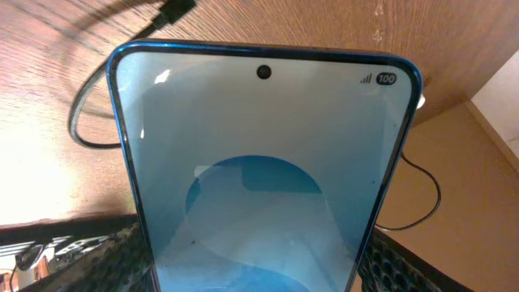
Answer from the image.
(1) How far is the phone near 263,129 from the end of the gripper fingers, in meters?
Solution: ~0.045 m
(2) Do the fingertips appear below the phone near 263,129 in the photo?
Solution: yes
